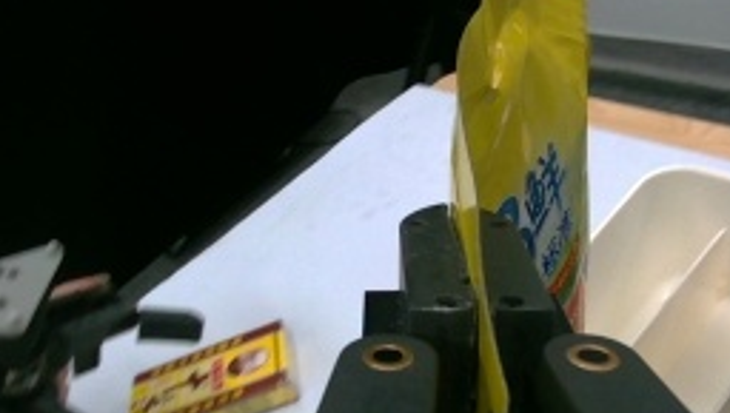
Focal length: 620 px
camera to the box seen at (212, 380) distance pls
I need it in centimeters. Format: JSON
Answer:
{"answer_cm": 43.6}
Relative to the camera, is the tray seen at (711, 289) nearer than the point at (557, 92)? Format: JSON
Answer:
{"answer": false}
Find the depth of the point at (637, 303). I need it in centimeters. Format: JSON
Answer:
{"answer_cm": 36.3}
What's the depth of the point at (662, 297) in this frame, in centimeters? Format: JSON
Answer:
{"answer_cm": 37.3}
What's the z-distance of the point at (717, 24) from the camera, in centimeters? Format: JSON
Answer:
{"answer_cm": 139.0}
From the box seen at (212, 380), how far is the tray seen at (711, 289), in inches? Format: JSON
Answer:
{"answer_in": 12.9}
